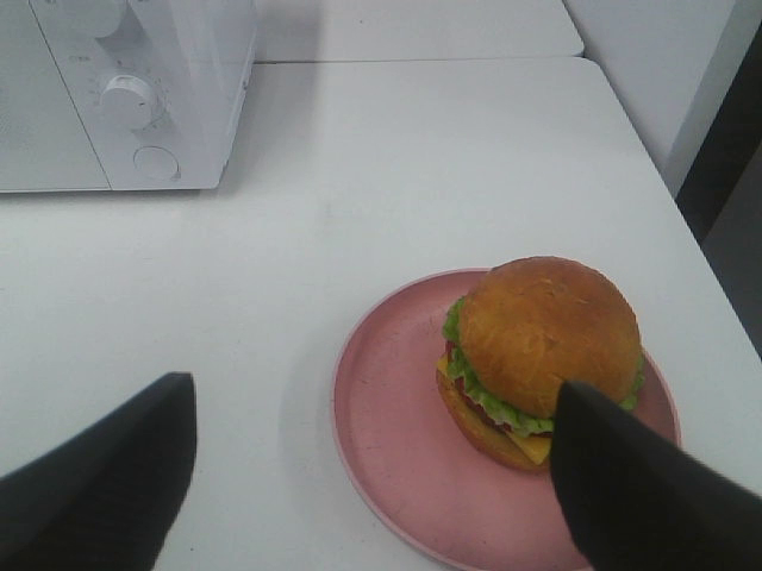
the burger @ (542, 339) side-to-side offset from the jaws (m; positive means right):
+0.087
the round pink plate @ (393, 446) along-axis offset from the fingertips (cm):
20.1
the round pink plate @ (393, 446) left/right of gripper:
right
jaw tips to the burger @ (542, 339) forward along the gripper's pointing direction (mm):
173
